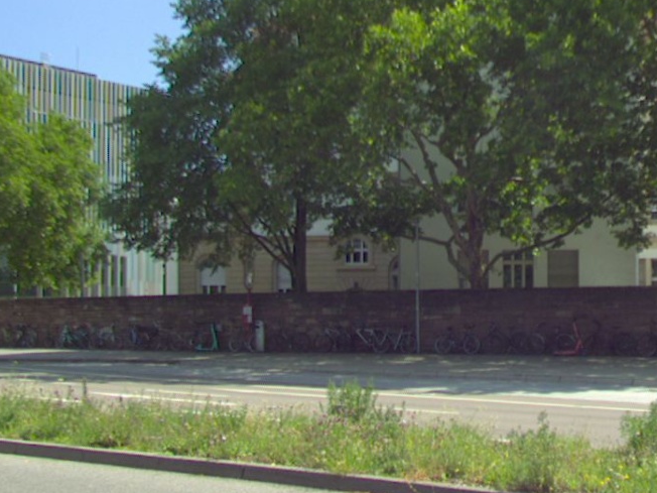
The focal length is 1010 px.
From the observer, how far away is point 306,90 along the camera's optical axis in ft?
104

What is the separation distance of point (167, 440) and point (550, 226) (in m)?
30.3

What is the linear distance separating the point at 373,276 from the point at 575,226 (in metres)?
22.3

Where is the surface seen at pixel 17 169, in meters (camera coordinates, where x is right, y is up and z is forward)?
(-15.86, 3.76, 54.61)

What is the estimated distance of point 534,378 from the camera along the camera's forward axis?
23734mm

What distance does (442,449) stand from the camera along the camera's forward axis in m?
8.14

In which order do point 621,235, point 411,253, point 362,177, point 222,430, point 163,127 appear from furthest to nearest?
point 411,253 > point 621,235 > point 163,127 > point 362,177 > point 222,430

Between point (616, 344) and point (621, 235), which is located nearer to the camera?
point (616, 344)

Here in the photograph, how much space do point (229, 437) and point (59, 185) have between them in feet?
154

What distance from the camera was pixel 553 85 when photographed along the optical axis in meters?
26.2

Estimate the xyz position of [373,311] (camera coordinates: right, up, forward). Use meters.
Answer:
(1.67, -2.28, 36.28)

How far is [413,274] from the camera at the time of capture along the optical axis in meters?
44.8

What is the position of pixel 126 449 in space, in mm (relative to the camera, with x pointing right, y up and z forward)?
(-1884, -1877, 9775)

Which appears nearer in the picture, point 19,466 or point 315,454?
point 315,454

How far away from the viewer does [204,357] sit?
3945 centimetres

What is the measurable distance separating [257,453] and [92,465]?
5.36 ft

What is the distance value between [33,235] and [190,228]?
22.9m

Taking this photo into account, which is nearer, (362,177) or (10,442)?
(10,442)

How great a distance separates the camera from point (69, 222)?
186 ft

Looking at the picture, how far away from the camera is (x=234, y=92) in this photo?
35.8 metres

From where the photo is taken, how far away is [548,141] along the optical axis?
26.4 m

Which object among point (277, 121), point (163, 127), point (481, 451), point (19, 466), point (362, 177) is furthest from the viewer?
point (163, 127)

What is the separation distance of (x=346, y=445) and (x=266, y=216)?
2915 centimetres
